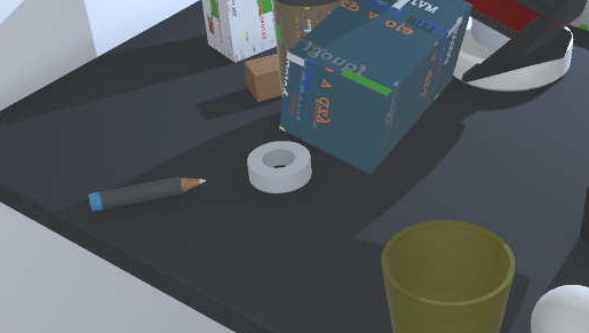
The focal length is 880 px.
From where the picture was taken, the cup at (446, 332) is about 539 millimetres away.
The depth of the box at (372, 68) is 549 millimetres.
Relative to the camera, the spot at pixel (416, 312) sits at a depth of 537 millimetres.
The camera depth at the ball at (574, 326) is 589 millimetres.
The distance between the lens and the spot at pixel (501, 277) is 569 millimetres.
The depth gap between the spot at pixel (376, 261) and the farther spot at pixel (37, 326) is 412 millimetres.
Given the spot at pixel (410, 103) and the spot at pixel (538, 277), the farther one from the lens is the spot at pixel (538, 277).
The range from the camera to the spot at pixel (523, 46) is 622 millimetres.
